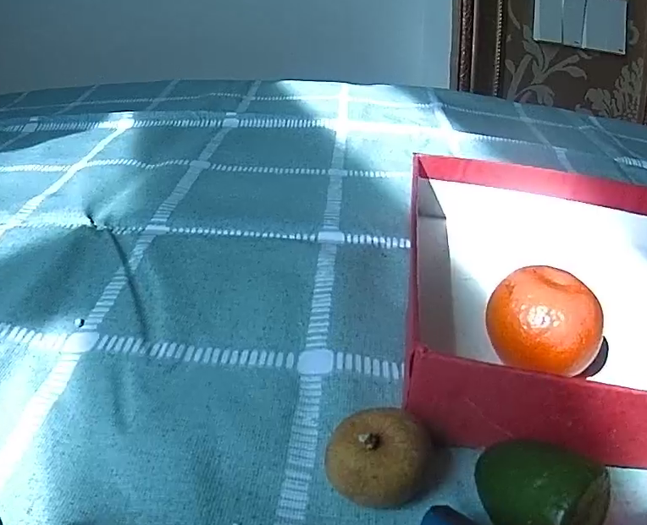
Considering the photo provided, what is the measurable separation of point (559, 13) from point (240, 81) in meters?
0.509

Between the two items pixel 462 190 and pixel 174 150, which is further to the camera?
pixel 174 150

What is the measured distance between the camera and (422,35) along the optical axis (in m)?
0.855

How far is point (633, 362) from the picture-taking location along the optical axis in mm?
234

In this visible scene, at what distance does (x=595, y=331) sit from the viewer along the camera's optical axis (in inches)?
8.16

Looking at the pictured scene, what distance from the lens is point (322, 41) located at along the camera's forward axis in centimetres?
85.3

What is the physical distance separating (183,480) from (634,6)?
1000mm

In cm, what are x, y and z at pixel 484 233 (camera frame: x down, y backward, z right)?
(-1.7, -32.6, 8.5)

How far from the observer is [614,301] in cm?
27.6

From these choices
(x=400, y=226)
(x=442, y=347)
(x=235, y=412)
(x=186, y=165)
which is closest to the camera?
(x=235, y=412)

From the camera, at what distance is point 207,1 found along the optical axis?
2.640ft

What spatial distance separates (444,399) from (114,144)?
1.183 feet

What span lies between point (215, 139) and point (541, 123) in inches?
12.49

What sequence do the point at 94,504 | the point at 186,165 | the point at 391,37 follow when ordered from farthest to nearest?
the point at 391,37 > the point at 186,165 > the point at 94,504

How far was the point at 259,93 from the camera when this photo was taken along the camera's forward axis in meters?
0.606

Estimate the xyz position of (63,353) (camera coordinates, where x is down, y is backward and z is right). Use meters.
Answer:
(0.033, -0.221, -0.097)

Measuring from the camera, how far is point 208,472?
0.567ft

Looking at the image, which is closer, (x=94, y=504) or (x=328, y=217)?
(x=94, y=504)

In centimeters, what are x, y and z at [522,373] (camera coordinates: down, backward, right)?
(2.9, -17.0, 5.7)

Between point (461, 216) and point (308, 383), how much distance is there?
16.4 centimetres

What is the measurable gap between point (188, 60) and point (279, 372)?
71.8 centimetres

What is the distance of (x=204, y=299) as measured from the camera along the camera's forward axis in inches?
10.26

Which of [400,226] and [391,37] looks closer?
[400,226]
